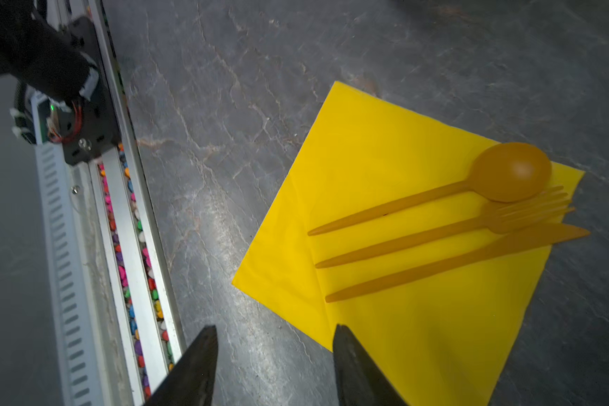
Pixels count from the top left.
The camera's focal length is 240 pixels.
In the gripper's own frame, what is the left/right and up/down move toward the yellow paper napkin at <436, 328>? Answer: In the end effector's frame, pointing the fingers straight at the yellow paper napkin at <436, 328> calls for a shift of 12.3 centimeters to the right and 7.0 centimeters down.
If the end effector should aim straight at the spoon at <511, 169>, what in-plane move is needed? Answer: The offset is 17.7 centimeters to the right and 3.0 centimeters up.
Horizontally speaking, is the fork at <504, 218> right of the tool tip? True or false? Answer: true
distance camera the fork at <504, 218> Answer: It's roughly 17.9 centimeters from the lens.
